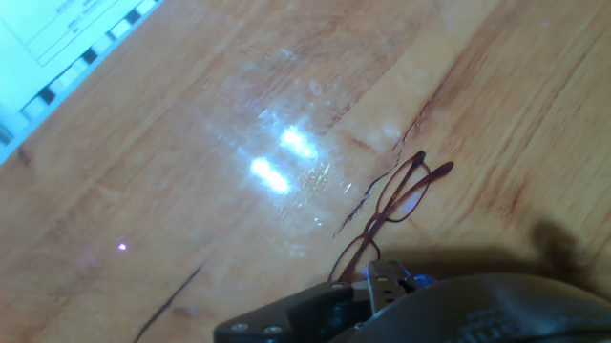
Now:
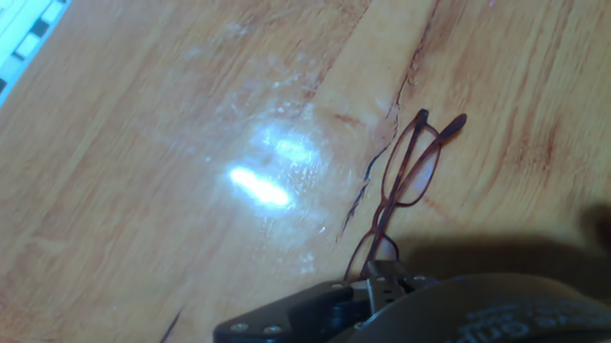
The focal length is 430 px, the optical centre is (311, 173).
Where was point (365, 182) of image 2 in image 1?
[365, 196]
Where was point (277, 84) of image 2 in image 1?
[312, 104]
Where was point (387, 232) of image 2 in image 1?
[374, 239]
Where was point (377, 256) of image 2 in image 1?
[363, 256]
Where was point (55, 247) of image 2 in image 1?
[113, 195]
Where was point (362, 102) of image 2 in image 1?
[376, 133]
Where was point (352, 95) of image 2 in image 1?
[370, 126]
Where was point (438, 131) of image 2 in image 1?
[430, 170]
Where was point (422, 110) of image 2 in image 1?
[420, 152]
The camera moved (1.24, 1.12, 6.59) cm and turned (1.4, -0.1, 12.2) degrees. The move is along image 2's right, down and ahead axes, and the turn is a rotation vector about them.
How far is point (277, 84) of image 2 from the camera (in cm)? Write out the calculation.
In image 1: (312, 104)
Lens distortion: small
Corrected for the turn = (312, 104) rotated by (-1.4, 0.1, -12.2) degrees = (299, 116)
Disparity in y = 116 − 84 = 32 px
Pixels from centre = 116 − 173 = -57 px
Depth = (focal length × move down − pixels from centre × move ahead) / disparity = (430 × 1.12 − (-57) × 6.59) / 32 = (481.6 − (-375.63)) / 32 = 857.23 / 32 = 26.8 cm
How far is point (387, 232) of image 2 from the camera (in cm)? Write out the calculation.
In image 1: (374, 239)
Lens distortion: small
Corrected for the turn = (374, 239) rotated by (-1.4, 0.1, -12.2) degrees = (389, 235)
Disparity in y = 235 − 232 = 3 px, too small to triangulate
Estimated depth ≈ 25.6 cm
